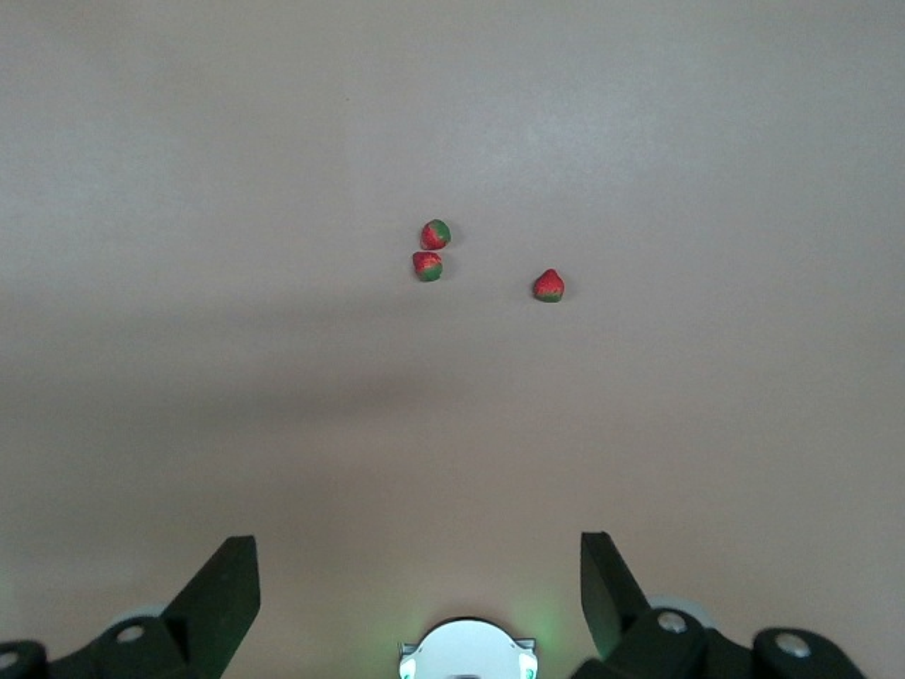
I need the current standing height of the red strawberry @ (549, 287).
As it sits, the red strawberry @ (549, 287) is 2.0 cm tall.

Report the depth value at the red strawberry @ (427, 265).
The range from the camera to the red strawberry @ (427, 265) is 60.9 cm.

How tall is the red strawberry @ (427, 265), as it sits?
The red strawberry @ (427, 265) rises 2.0 cm from the table.

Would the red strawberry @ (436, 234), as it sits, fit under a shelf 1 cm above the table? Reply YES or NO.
NO.

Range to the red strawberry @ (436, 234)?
The estimated depth of the red strawberry @ (436, 234) from the camera is 59.7 cm.

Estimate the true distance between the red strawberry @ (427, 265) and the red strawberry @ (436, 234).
Taking depth into account, the red strawberry @ (427, 265) and the red strawberry @ (436, 234) are 3.6 cm apart.

